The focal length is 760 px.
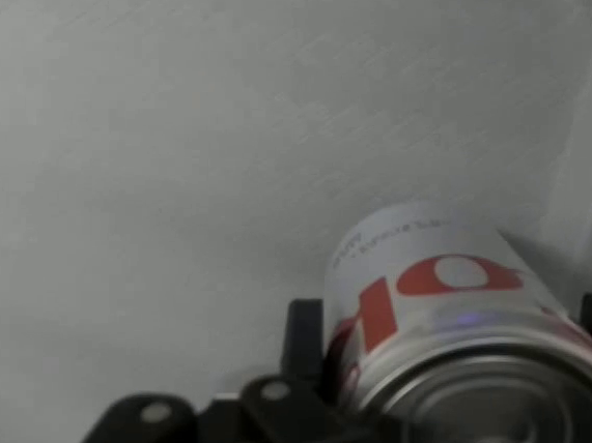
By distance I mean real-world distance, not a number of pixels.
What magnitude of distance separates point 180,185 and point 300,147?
0.148ft

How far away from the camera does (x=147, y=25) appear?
0.837 feet

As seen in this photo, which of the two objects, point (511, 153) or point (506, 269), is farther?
point (511, 153)

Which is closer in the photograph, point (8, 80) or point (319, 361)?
point (319, 361)

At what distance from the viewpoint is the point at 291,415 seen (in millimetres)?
111

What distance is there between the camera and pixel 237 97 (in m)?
0.26

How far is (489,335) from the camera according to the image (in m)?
0.13

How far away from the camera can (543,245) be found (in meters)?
0.27

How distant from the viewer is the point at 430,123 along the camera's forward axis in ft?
0.86

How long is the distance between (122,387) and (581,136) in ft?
0.65

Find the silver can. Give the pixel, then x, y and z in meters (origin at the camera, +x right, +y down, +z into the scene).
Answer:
(448, 291), at (0.029, 0.013, 0.144)

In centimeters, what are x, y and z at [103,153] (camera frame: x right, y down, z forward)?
(-6.8, -2.4, 27.0)

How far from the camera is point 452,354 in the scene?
0.421ft

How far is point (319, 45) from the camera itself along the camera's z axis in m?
0.26

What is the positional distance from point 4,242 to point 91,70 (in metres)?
0.07

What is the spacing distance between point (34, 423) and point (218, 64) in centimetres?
16.5

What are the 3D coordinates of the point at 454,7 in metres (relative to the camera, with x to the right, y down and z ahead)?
(0.052, -0.070, 0.249)

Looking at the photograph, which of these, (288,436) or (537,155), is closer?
(288,436)
